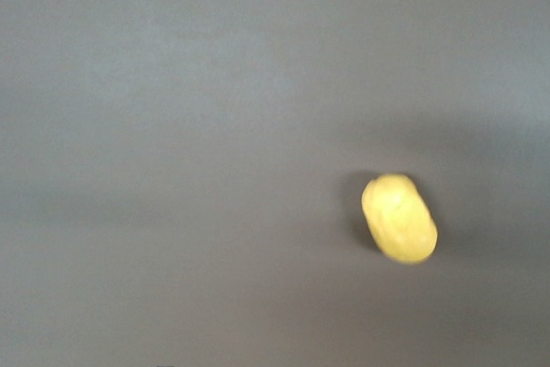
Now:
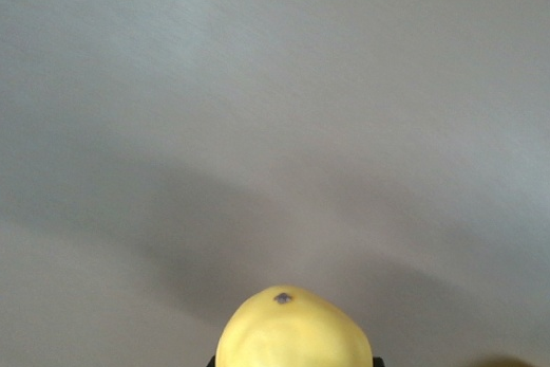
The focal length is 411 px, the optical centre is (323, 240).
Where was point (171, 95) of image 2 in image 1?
[411, 147]
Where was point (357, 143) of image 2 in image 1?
[527, 135]
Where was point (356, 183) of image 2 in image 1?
[532, 158]
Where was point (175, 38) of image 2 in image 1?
[407, 114]
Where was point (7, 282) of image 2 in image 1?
[332, 291]
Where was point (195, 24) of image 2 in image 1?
[417, 103]
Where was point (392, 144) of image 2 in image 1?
[548, 128]
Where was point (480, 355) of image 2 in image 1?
out of view
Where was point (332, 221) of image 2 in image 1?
[523, 185]
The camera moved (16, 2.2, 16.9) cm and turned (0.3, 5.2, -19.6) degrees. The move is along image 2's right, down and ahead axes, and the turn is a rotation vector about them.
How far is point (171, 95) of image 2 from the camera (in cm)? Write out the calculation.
Match in image 1: (411, 147)
Lens distortion: small
With the camera's turn undone = (411, 147) rotated by (-0.3, -5.2, 19.6) degrees = (398, 179)
Parallax in x = 398 - 171 = 227 px
Pixels from centre = 398 - 323 = 75 px
Depth = (focal length × move right - pixels from centre × move ahead) / parallax = (411 × 16 - 75 × 16.9) / 227 = (6576 - 1267.5) / 227 = 5308.5 / 227 = 23.4 cm
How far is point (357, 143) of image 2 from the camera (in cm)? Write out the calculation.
Match in image 1: (527, 135)
Lens distortion: small
With the camera's turn undone = (527, 135) rotated by (-0.3, -5.2, 19.6) degrees = (504, 207)
Parallax in x = 504 - 357 = 147 px
Pixels from centre = 504 - 323 = 181 px
Depth = (focal length × move right - pixels from centre × move ahead) / parallax = (411 × 16 - 181 × 16.9) / 147 = (6576 - 3058.9) / 147 = 3517.1 / 147 = 23.9 cm
